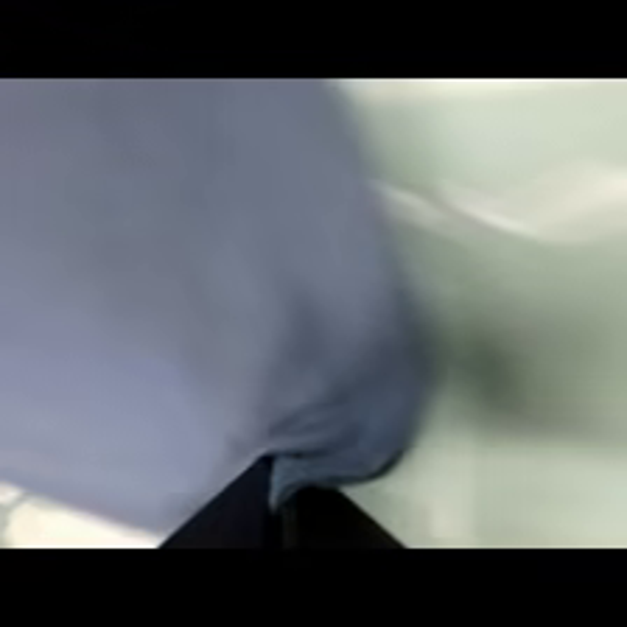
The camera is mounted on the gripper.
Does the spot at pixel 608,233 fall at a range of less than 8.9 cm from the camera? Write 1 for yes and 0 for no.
0
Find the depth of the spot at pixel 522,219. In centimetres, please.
About 12.4 cm.
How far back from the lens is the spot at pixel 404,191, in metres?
About 0.134 m.
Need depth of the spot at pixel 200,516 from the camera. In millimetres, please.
About 147 mm.
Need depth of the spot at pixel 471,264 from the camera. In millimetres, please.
About 136 mm.
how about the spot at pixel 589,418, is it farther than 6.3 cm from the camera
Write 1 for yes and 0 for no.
1
